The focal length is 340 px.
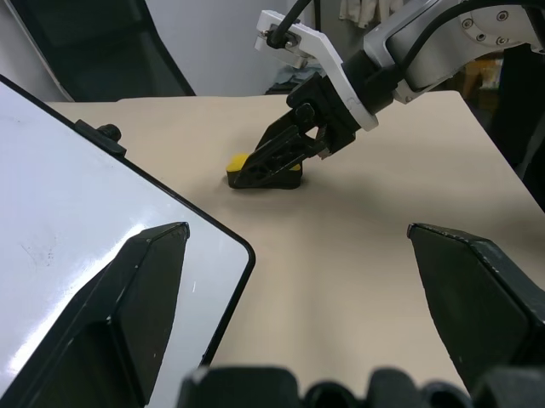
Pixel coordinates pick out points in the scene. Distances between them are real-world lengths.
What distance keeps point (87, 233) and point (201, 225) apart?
2.55 inches

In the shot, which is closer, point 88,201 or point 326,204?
point 88,201

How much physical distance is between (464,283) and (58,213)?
0.586 feet

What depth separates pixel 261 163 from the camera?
0.926ft

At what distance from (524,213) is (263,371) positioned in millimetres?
309

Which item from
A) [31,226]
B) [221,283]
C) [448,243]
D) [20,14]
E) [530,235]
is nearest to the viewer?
[448,243]

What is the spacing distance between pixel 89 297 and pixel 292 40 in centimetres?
22.5

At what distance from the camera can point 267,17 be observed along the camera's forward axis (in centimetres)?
23.2

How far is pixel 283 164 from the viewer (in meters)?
0.28

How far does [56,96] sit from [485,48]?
0.84 m

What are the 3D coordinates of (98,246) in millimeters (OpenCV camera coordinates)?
(-87, 19, 169)

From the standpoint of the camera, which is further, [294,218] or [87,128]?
[294,218]

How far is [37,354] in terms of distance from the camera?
0.06 metres

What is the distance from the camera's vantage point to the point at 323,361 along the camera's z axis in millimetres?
184

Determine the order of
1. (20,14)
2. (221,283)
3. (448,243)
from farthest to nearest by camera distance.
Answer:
(20,14)
(221,283)
(448,243)

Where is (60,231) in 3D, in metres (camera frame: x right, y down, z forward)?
(-0.103, 0.011, 0.164)

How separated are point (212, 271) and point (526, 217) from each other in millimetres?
257

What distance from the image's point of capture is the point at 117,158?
21.1 cm

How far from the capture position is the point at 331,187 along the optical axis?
324 millimetres

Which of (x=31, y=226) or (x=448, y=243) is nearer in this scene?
(x=448, y=243)

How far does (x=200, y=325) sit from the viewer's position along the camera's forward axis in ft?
0.56

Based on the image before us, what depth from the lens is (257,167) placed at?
286 millimetres

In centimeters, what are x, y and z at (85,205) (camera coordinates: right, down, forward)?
(-10.0, -0.2, 18.0)
